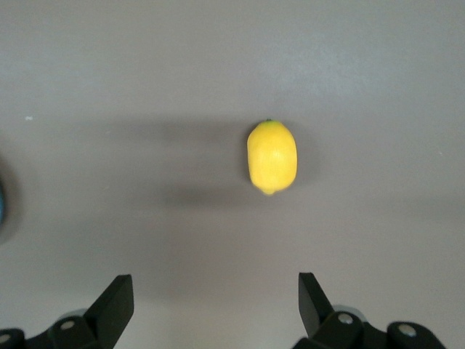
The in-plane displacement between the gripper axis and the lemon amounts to 5.4 centimetres to the right and 7.1 centimetres up.
